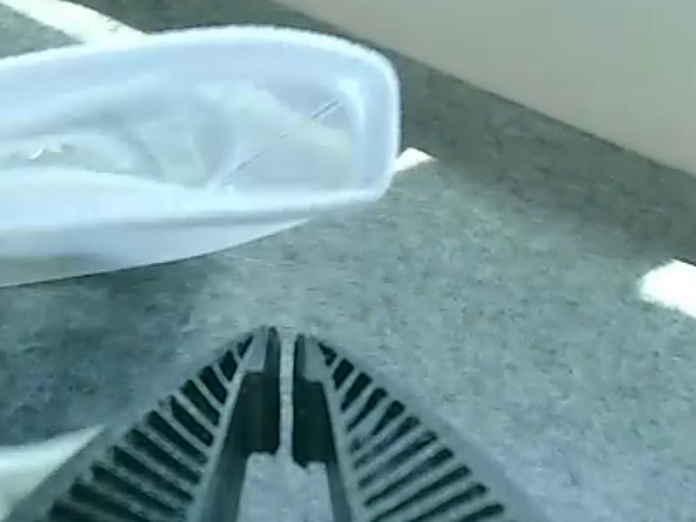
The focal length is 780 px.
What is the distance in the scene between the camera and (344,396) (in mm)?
116

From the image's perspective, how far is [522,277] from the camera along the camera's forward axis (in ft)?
1.300

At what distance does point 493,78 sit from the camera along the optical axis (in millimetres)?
513

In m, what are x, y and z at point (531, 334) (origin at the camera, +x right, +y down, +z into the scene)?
(0.086, 0.034, 0.370)

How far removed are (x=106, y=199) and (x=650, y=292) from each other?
34.4 centimetres

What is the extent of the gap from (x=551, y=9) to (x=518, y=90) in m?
0.060

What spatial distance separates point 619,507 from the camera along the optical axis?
1.044ft

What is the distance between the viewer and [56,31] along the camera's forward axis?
43.4cm

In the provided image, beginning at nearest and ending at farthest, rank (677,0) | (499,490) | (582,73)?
(499,490) → (677,0) → (582,73)

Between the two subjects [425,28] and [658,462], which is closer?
[658,462]

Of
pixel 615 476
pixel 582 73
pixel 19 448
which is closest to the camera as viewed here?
pixel 19 448

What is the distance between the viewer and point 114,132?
14.6cm

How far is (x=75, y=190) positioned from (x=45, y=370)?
16.6cm

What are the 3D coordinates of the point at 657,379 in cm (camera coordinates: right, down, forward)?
(14.5, 5.5, 37.4)

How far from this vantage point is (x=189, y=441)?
103mm

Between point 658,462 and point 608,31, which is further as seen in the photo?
point 608,31

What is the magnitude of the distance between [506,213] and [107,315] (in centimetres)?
22.4

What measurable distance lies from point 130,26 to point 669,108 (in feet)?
1.106

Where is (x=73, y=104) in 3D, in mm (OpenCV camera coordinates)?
(-50, -28, 140)

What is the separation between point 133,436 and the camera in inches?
4.00

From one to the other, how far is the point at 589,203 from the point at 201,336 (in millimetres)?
255

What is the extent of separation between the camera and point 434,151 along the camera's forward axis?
0.452m

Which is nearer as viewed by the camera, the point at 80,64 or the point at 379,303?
the point at 80,64
